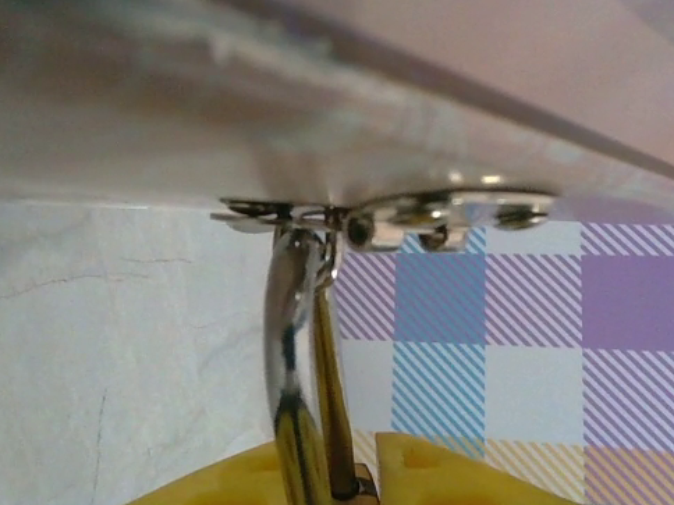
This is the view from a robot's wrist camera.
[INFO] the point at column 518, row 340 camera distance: 52 centimeters.
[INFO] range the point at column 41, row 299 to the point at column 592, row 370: 48 centimeters.
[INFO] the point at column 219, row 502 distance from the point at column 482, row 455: 49 centimeters.
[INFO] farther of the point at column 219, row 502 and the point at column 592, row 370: The point at column 592, row 370.
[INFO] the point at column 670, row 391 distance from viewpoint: 49 centimeters.
